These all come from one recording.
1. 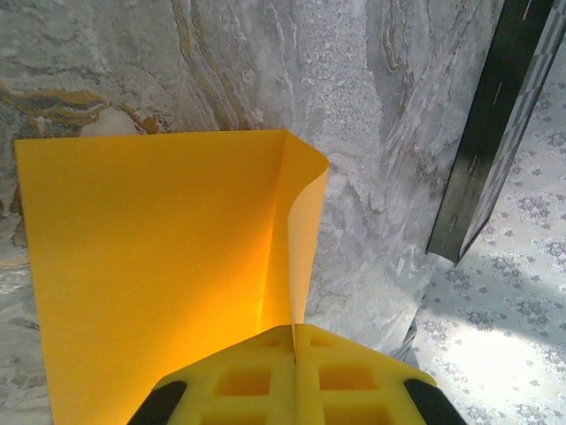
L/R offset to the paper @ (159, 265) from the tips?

Left 4.6cm

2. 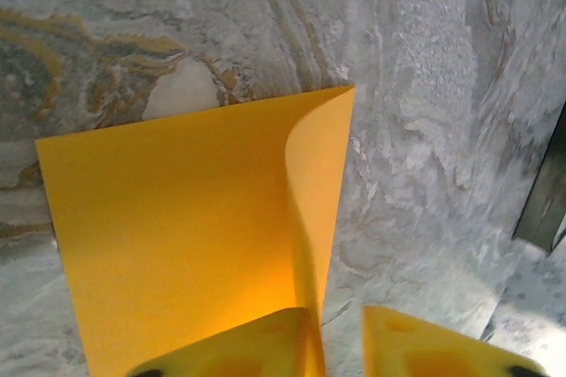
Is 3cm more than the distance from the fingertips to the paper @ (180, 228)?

No

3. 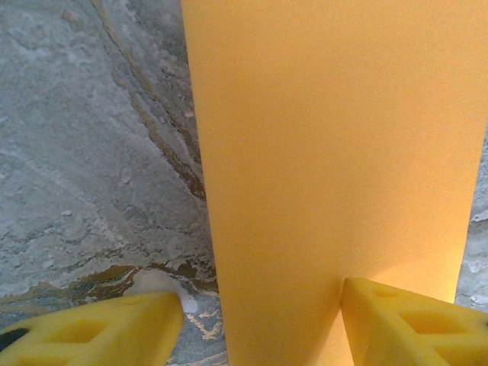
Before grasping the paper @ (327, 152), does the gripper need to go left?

No

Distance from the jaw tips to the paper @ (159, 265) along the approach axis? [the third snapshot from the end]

3.2cm

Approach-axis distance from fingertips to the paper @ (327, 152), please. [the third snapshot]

1.0cm

